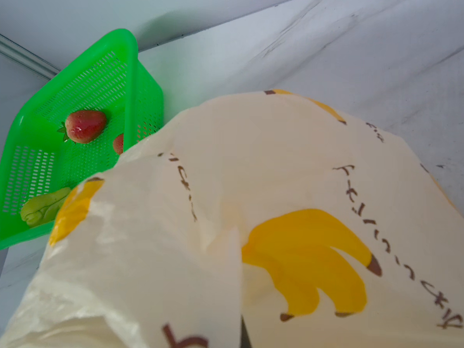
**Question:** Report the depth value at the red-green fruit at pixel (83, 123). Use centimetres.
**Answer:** That's 48.1 cm.

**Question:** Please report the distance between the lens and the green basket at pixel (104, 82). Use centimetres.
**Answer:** The camera is 45.1 cm from the green basket at pixel (104, 82).

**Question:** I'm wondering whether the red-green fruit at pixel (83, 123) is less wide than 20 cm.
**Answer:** yes

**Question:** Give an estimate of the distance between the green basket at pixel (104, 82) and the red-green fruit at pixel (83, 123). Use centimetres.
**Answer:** Approximately 8.7 cm.

